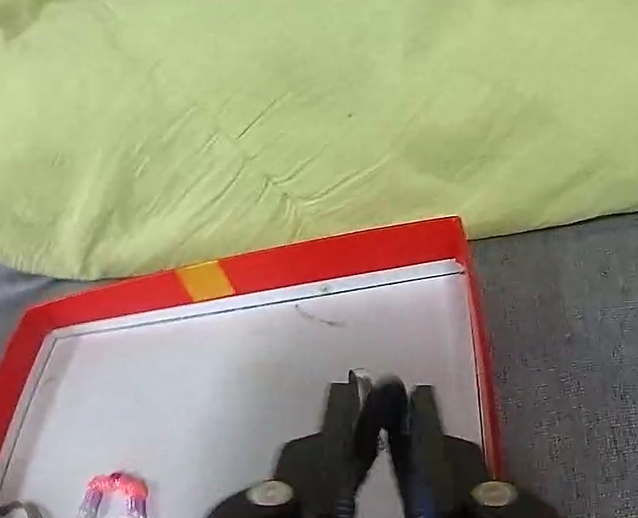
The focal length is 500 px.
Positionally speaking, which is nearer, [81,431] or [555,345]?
[555,345]

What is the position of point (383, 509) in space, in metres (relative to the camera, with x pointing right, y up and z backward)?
(0.020, -0.082, -0.147)

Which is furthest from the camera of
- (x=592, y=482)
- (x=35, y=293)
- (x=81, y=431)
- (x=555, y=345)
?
(x=35, y=293)

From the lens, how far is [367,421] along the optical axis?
11.1cm

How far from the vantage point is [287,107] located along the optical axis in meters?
0.231

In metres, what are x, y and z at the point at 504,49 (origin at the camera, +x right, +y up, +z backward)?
(0.078, 0.092, -0.191)

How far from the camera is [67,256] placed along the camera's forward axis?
313 millimetres

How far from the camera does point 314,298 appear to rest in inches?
8.94

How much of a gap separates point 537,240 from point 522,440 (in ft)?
0.324

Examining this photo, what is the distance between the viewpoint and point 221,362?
0.728ft

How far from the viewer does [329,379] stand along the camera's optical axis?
19.3cm

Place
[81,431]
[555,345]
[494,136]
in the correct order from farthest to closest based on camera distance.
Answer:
[81,431] → [494,136] → [555,345]

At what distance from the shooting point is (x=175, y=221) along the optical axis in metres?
0.276

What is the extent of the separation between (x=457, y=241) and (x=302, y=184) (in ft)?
0.284

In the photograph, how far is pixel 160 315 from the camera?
257mm

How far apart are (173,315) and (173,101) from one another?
0.367ft

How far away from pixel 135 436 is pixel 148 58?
192mm

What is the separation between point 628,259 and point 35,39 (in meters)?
0.384

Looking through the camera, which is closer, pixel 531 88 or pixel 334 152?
pixel 531 88

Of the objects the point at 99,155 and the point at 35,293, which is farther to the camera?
the point at 35,293

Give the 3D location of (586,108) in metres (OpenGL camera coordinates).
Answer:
(0.111, 0.065, -0.180)

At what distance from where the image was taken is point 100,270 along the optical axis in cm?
31.3

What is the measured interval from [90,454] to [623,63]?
0.304 meters
